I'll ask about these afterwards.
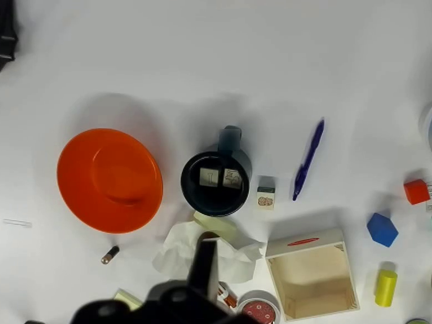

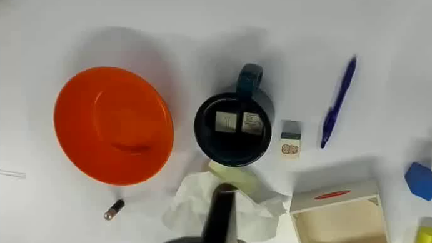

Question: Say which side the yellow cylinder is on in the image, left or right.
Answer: right

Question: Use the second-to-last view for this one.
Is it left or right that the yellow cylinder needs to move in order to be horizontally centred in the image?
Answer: left

